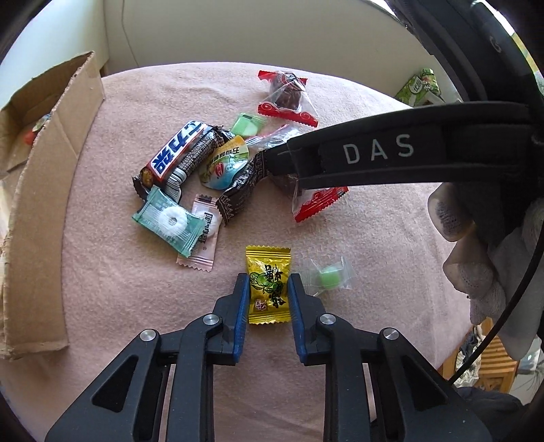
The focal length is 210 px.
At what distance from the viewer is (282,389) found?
0.104 meters

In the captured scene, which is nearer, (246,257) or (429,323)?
(246,257)

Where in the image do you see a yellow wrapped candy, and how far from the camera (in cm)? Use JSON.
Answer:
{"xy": [268, 268], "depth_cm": 11.9}

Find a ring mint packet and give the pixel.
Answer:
(169, 221)

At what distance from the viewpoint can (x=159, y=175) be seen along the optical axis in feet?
0.387

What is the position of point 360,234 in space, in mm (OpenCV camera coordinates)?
(76, 7, 161)

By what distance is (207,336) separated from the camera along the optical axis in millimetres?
70

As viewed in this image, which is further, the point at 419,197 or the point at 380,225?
the point at 419,197

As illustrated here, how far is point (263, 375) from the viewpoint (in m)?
0.105

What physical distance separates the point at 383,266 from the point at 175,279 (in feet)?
0.515

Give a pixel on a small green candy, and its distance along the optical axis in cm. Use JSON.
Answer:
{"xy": [328, 275], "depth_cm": 13.6}

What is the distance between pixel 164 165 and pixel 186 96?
0.101 metres

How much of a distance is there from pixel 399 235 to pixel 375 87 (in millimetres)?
866

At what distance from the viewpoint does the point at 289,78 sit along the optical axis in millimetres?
162

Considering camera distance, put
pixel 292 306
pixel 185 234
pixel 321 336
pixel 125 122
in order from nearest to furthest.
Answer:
pixel 321 336 → pixel 292 306 → pixel 185 234 → pixel 125 122

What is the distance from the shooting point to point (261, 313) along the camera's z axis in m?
0.111

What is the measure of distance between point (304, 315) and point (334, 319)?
1.3 centimetres

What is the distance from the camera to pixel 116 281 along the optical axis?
4.02 inches

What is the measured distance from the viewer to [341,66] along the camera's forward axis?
0.577 metres

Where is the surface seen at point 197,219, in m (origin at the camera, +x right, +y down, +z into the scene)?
(-0.043, -0.004, 0.123)
